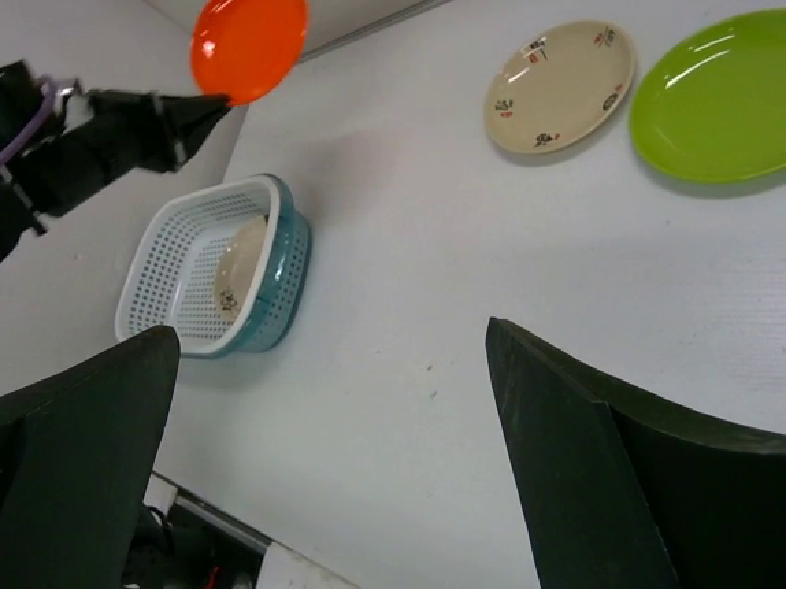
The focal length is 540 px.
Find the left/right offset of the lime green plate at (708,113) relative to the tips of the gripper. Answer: Maybe 0.288 metres to the right.
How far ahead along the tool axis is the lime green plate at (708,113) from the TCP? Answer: 0.279 metres more.
